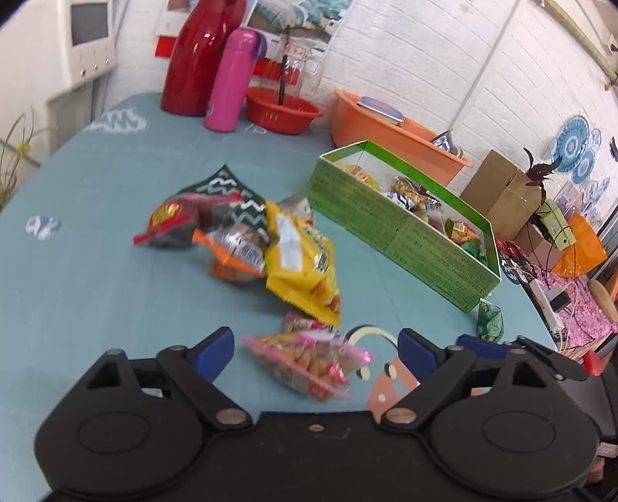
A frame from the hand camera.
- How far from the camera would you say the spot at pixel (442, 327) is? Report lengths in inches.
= 12
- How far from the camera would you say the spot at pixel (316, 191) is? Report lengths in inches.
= 14
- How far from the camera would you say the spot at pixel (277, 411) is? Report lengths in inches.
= 7
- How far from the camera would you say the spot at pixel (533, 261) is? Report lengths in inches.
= 35
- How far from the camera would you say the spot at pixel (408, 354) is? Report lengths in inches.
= 5
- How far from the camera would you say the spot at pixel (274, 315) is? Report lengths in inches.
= 9
